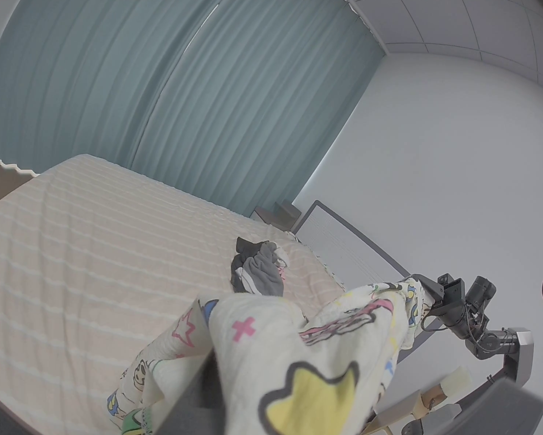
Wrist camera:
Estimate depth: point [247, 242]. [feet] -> Around 3.6 feet
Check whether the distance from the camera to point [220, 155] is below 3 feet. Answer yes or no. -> No
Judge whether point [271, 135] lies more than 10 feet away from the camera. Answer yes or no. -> No
